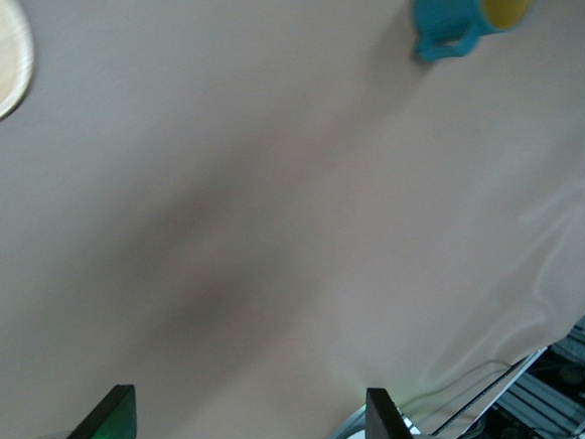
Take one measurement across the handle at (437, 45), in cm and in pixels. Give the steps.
Physical size: about 7.1 cm
Endpoints: (415, 50), (479, 38)
Size in pixels = sqrt((479 - 415)^2 + (50 - 38)^2) = 65 px
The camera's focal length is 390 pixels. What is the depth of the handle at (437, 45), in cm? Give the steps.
Distance = focal length * physical size / size in pixels = 390 * 7.1 / 65 = 42.6 cm
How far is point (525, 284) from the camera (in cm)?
67.4
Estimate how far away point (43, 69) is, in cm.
33.4
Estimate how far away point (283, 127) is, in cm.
42.9
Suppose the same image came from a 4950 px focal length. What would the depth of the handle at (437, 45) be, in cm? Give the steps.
Distance = focal length * physical size / size in pixels = 4950 * 7.1 / 65 = 540.7 cm
